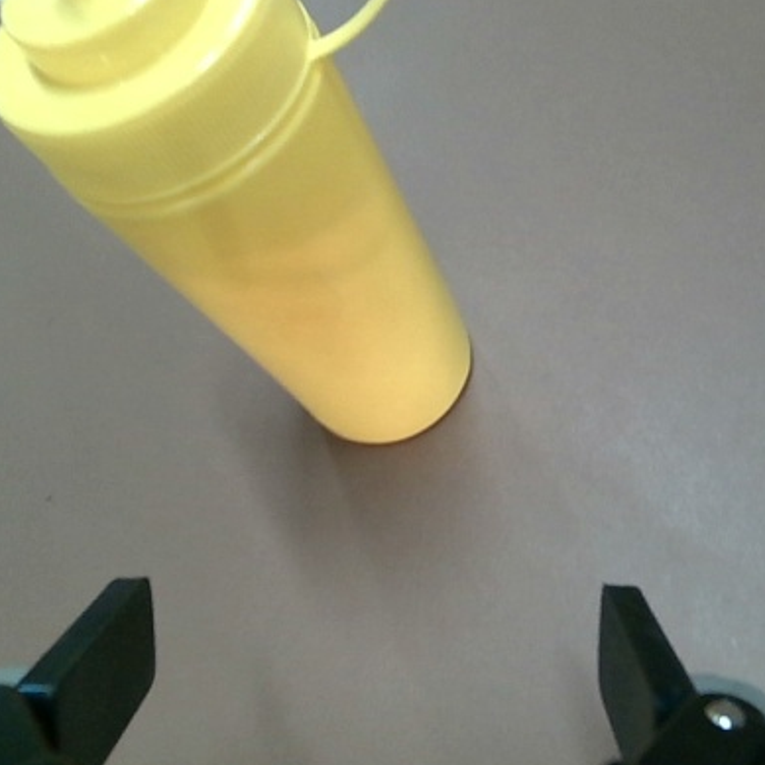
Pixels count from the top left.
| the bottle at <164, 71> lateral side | Left |
